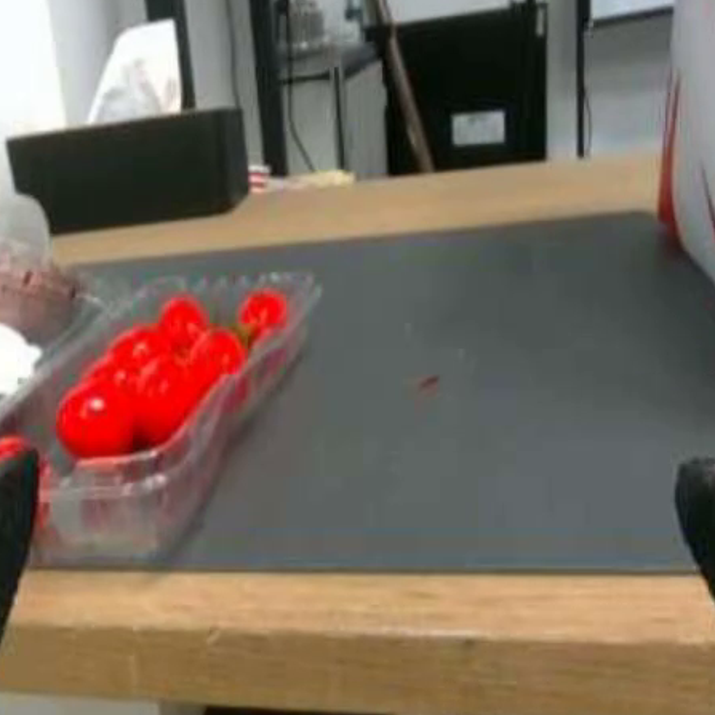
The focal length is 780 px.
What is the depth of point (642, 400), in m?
0.307
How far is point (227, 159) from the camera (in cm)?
79.0
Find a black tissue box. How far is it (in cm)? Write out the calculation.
Location: (160, 168)
Opposite edges: (16, 189), (246, 156)
Span in the image = √((246 - 16)² + (189 - 156)²) = 232 px
True span ≈ 24.1 cm
Depth = focal length × true span / span in the image = 780 × 24.1 / 232 = 81.0 cm
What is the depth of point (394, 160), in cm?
275.6
